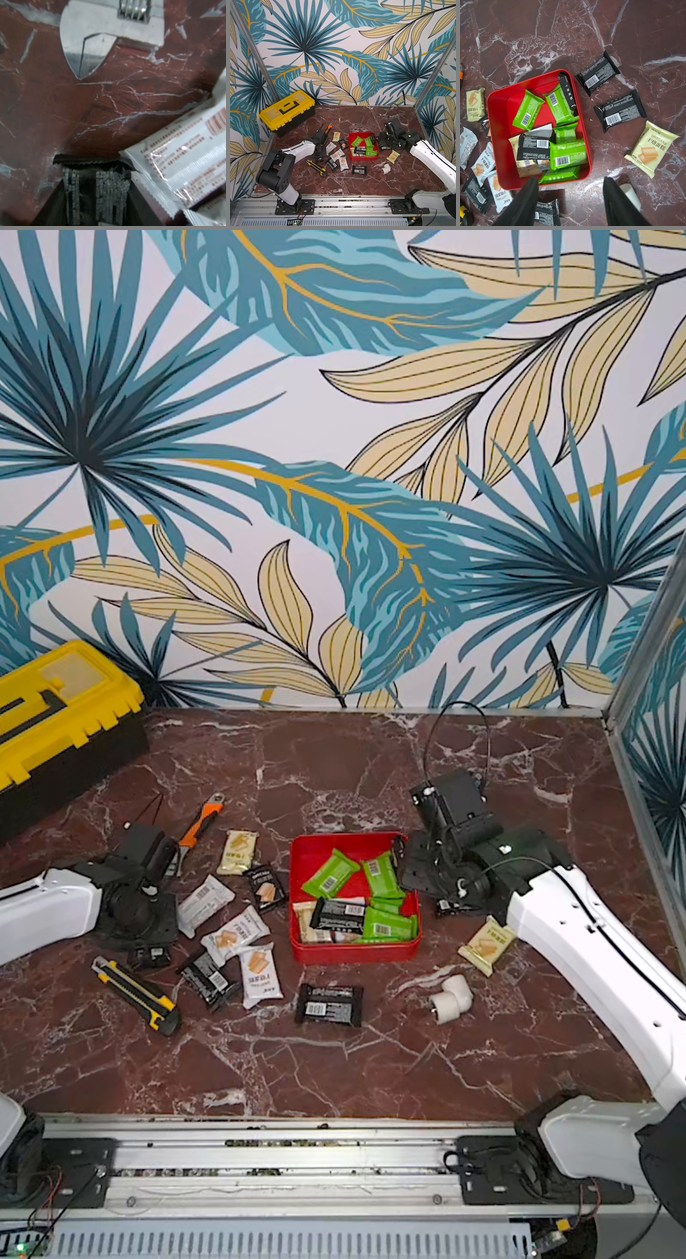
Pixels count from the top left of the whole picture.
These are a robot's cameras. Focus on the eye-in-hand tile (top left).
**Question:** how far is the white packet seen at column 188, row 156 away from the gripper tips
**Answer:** 0.065 meters.

